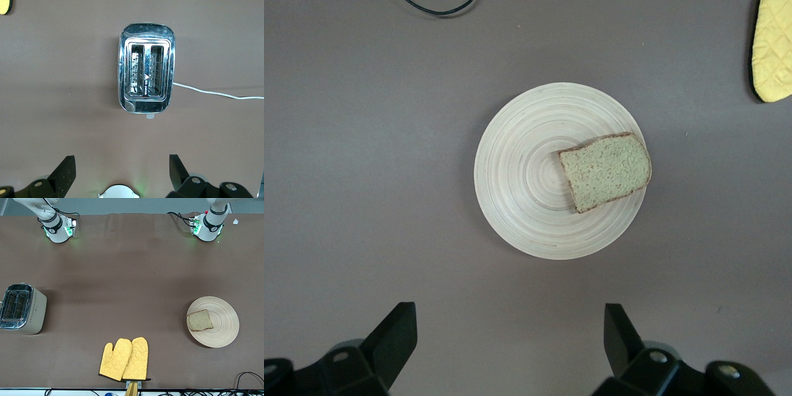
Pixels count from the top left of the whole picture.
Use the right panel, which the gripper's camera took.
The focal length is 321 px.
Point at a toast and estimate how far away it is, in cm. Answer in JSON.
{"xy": [604, 171], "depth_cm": 55.5}
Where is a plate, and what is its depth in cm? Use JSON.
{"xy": [519, 174], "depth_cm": 57.1}
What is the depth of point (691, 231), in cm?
63.3
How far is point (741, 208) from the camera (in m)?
0.632
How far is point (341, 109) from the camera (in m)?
0.530
